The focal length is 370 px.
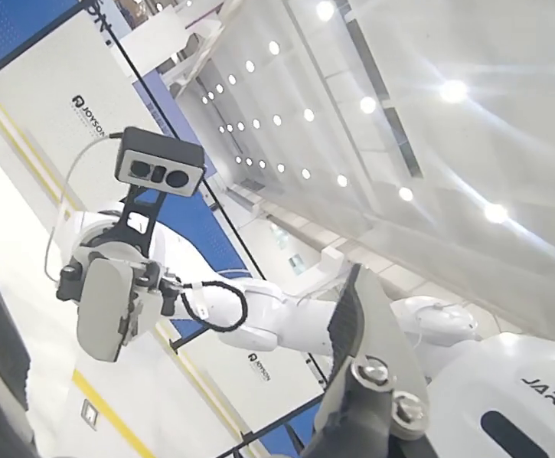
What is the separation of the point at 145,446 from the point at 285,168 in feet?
25.36

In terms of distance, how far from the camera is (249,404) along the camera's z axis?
4346mm

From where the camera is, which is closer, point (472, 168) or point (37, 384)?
point (37, 384)

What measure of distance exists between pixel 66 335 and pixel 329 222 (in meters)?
8.43

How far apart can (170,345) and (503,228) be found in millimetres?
5835

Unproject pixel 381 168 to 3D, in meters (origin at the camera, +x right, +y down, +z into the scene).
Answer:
(1.910, -1.122, 7.699)

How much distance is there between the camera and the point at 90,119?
2.81 meters

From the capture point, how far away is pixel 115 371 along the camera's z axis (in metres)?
2.31

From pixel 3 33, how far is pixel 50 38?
35.9 centimetres

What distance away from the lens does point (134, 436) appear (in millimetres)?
2004

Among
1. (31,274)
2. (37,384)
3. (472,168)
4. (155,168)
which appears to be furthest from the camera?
(472,168)

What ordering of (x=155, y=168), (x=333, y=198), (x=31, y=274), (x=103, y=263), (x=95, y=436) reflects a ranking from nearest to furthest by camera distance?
(x=103, y=263) → (x=155, y=168) → (x=31, y=274) → (x=95, y=436) → (x=333, y=198)

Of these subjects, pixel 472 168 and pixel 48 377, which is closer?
pixel 48 377

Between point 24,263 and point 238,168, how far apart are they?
8.50 m

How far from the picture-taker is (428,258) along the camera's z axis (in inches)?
313.08

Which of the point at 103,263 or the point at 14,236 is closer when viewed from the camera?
the point at 103,263

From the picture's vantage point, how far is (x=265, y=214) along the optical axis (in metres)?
8.38

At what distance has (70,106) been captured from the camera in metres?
2.73

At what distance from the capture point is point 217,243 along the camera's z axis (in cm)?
353.2

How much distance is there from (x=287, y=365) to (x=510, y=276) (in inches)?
196.56

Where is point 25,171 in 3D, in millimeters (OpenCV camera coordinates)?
(-1910, -471, 2477)

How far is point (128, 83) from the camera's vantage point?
285.6 cm

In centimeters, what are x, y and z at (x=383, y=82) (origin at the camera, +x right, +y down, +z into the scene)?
(180.3, -256.6, 720.9)
